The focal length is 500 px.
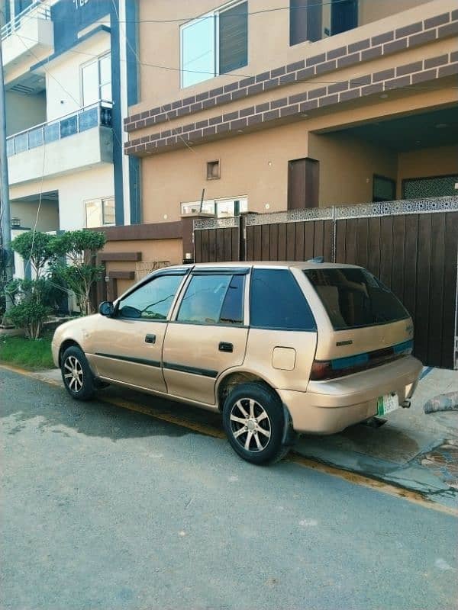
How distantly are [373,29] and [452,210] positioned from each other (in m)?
4.06

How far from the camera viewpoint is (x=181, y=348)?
480 cm

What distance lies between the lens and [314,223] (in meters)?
8.05

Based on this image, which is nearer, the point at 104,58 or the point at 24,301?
the point at 24,301

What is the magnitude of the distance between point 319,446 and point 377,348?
3.69ft

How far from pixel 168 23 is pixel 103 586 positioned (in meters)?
13.1

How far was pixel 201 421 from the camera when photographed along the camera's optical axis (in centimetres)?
538

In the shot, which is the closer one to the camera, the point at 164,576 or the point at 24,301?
the point at 164,576

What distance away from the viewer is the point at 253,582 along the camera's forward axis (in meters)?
2.70

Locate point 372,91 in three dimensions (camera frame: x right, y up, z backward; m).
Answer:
(2.49, 3.70, -8.71)

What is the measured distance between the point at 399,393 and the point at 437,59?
621cm

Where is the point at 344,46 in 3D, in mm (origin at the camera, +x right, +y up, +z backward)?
(2076, 4652, -9023)

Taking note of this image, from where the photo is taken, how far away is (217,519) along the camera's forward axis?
3365 mm

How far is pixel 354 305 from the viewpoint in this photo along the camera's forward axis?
4.29m

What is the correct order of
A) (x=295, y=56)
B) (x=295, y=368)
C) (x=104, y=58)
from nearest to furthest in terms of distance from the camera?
(x=295, y=368)
(x=295, y=56)
(x=104, y=58)

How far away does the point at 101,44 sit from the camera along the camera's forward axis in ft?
48.7

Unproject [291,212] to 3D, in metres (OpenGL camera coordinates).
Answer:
(1.04, 1.53, -8.30)

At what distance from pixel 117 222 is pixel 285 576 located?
41.8 feet

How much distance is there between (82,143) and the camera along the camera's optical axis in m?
14.7

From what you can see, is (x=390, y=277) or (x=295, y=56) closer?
(x=390, y=277)

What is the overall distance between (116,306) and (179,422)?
4.85ft

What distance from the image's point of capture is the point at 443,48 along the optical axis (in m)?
8.01

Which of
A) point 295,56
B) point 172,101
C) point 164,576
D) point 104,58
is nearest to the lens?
point 164,576
